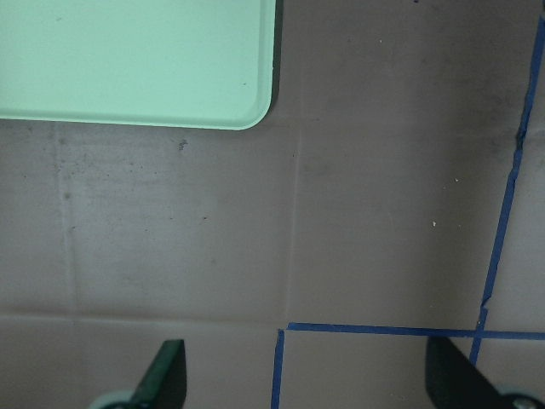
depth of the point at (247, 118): 40.1 centimeters.
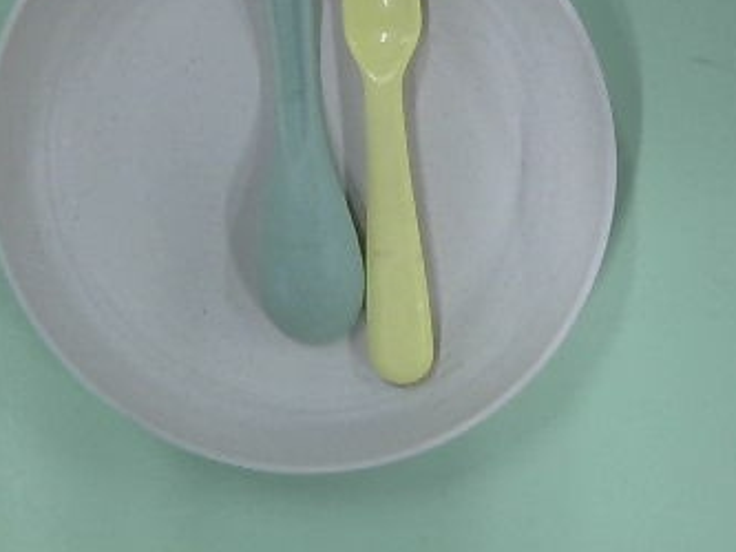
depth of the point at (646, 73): 33.6 centimeters.
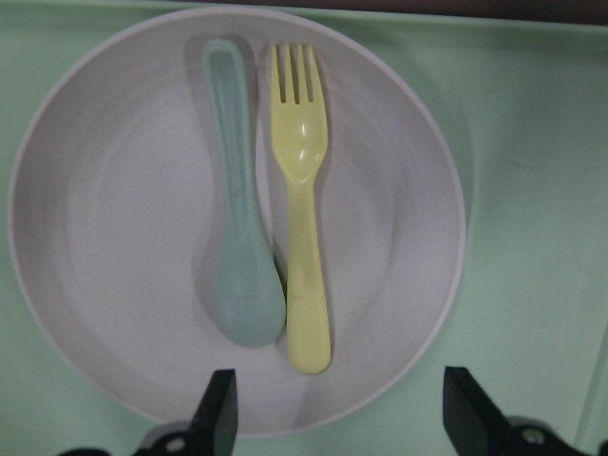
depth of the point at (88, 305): 21.4 centimeters.
